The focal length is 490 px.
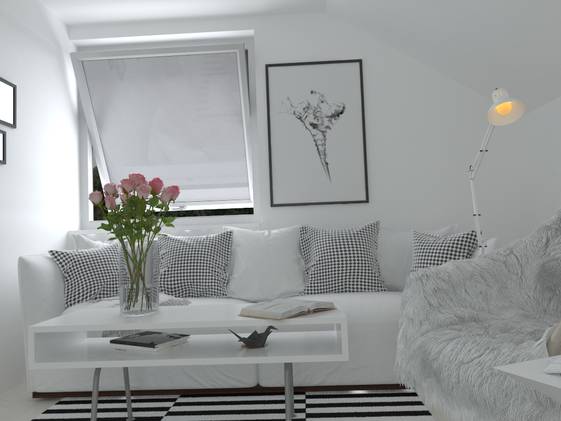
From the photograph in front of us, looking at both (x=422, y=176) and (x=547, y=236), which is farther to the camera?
(x=422, y=176)

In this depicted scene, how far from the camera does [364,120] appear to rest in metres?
3.58

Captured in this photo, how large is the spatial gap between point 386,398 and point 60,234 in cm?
248

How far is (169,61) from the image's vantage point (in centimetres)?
363

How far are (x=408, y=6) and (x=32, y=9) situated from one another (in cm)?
245

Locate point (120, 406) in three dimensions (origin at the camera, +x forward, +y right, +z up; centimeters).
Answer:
(242, -80, -98)

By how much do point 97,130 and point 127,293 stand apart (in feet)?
7.46

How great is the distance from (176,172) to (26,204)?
49.3 inches

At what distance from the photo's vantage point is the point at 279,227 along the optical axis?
11.8 ft

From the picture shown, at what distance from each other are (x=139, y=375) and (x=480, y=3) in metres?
2.65

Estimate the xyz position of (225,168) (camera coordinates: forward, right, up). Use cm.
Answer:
(401, -45, 35)

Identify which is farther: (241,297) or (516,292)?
(241,297)

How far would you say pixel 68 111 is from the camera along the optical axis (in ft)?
12.1

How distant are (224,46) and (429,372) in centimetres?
276

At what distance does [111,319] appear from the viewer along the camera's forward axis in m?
1.94

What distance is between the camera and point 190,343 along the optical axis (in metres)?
2.07

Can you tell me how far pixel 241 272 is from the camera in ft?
9.91

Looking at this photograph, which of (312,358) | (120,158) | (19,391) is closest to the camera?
(312,358)

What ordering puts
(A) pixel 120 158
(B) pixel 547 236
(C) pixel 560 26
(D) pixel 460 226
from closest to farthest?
(B) pixel 547 236, (C) pixel 560 26, (D) pixel 460 226, (A) pixel 120 158

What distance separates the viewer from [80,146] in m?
3.84

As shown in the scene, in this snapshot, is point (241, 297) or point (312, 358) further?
point (241, 297)

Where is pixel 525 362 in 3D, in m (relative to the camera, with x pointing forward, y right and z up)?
(1.08, 0.54, -0.34)

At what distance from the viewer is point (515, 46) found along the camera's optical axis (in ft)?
9.17
